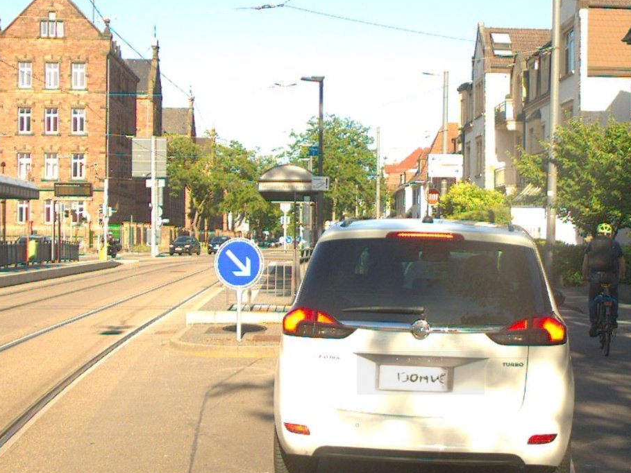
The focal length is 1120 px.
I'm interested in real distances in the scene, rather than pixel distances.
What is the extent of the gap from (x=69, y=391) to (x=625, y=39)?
35.1 metres

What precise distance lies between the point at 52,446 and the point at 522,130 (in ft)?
188

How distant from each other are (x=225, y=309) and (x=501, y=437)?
39.9ft

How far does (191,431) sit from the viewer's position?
8905mm

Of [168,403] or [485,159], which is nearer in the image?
[168,403]

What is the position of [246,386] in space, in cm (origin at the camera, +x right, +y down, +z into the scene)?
(-69, 146, 1146)

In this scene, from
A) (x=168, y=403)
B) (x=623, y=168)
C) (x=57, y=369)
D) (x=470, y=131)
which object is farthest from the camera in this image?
(x=470, y=131)

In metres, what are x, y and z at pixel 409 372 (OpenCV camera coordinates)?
(0.53, 0.73, 6.25)

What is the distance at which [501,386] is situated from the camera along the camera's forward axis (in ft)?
20.3

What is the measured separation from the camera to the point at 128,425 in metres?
9.18

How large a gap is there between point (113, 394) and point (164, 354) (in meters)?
3.38

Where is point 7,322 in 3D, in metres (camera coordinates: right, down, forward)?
(-5.43, 1.45, 20.15)

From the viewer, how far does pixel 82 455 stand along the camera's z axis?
7970 millimetres

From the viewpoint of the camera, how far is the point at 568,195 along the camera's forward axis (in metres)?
34.5

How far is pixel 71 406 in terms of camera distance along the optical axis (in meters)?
10.2

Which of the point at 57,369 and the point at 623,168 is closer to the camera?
the point at 57,369

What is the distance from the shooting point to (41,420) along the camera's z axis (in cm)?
946

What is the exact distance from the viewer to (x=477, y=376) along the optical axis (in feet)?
19.8

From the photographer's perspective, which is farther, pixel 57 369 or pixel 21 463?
pixel 57 369

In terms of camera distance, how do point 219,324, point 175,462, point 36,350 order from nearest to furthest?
point 175,462, point 36,350, point 219,324

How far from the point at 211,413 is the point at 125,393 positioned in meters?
1.51

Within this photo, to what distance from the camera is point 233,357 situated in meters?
14.3

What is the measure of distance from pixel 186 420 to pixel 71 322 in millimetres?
11503
